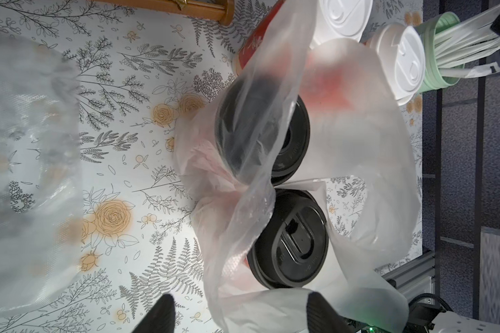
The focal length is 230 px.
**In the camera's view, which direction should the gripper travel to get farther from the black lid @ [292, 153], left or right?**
Left.

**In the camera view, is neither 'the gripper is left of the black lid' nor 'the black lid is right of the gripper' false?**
Yes.

